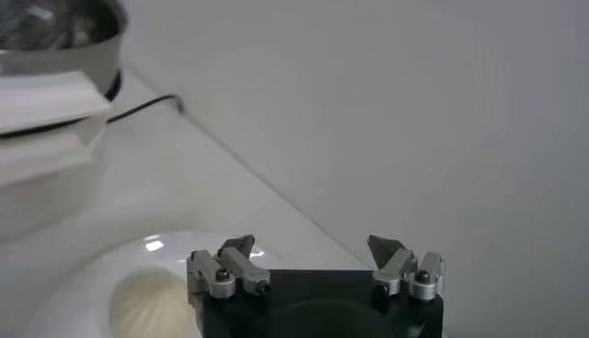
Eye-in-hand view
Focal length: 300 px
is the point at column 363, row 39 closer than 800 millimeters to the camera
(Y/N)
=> Y
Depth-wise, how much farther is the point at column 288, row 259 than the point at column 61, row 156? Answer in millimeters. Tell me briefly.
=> Around 214 millimeters, I think.
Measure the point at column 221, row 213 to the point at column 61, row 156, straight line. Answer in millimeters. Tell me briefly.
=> Approximately 233 millimeters.
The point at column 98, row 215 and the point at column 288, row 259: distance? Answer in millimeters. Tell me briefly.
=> Just about 262 millimeters.
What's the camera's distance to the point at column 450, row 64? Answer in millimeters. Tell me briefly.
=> 356 millimeters from the camera.
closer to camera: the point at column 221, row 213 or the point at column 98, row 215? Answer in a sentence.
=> The point at column 98, row 215 is in front.
